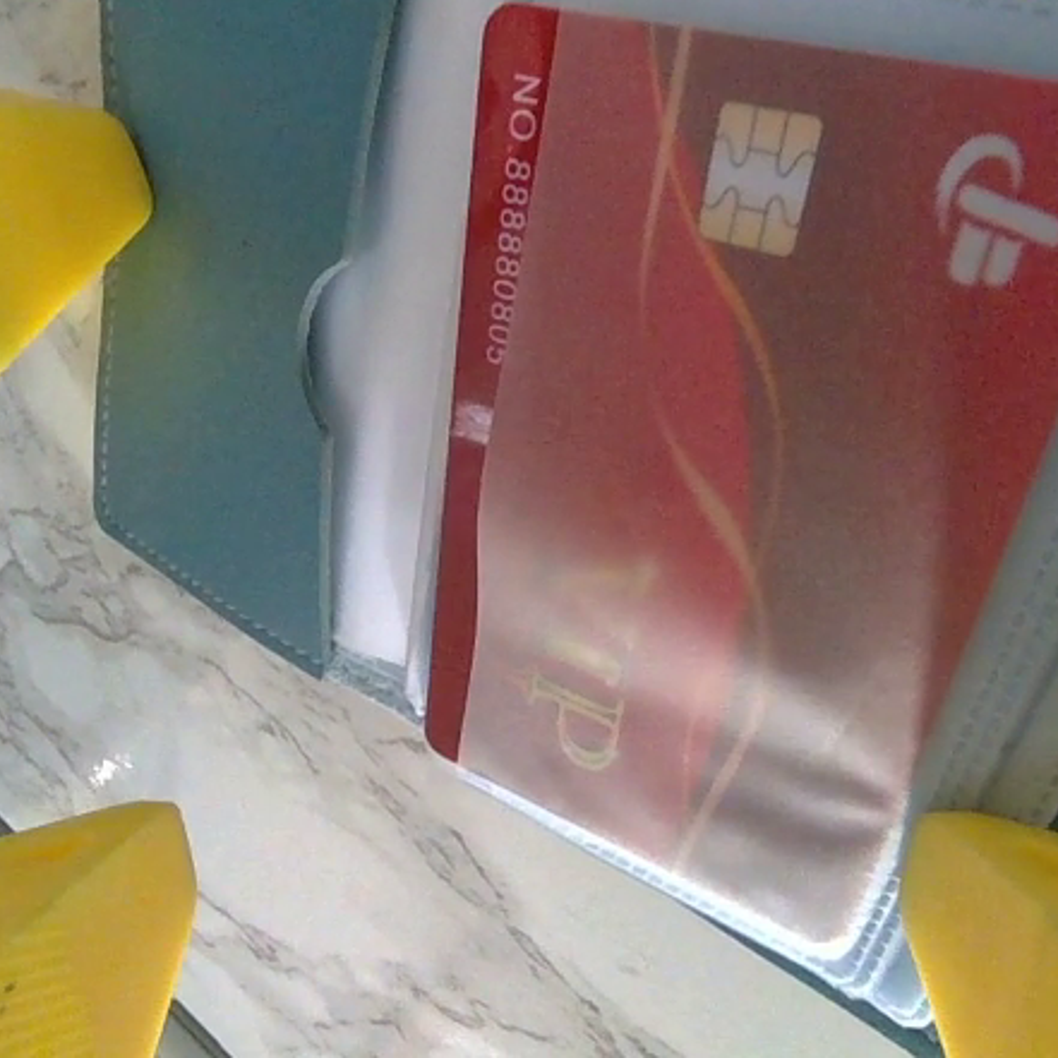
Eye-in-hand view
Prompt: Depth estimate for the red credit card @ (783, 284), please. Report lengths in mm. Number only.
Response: 77

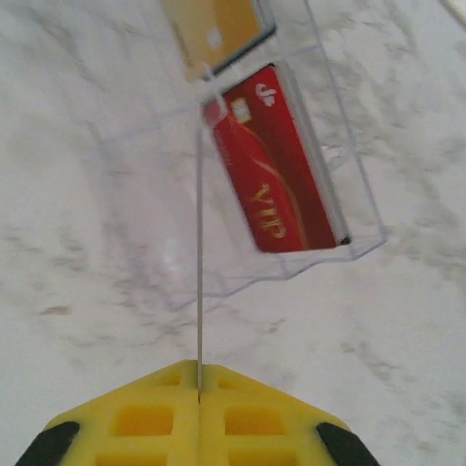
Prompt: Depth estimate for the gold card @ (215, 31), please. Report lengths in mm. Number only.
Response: 181

